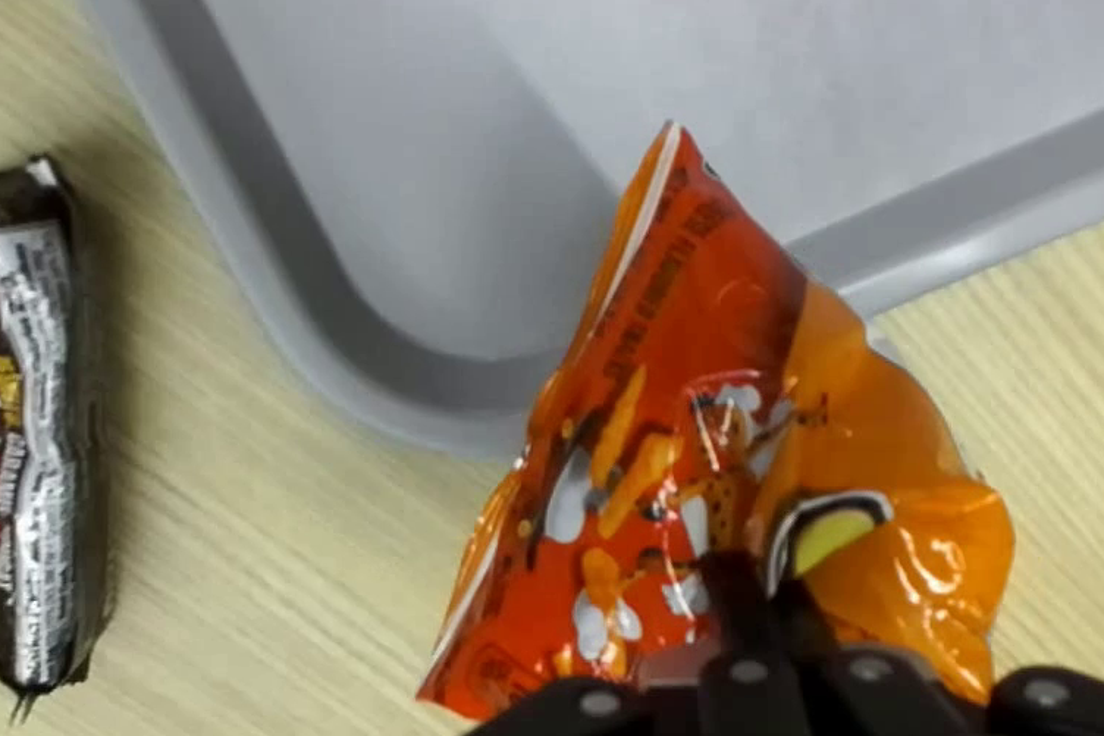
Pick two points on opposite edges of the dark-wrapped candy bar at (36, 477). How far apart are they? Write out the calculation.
True size ≈ 12.5 cm
Endpoints: (15, 166), (51, 692)
Apparent size = √((51 − 15)² + (692 − 166)²) = 527 px
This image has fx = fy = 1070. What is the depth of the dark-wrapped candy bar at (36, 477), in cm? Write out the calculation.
Distance = focal length × true size / apparent size = 1070 × 12.5 / 527 = 25.4 cm
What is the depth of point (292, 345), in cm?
24.6
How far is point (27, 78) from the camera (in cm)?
23.3
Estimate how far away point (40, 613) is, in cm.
25.6
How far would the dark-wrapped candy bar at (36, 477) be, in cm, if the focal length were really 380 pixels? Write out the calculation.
Distance = focal length × true size / apparent size = 380 × 12.5 / 527 = 9.0 cm
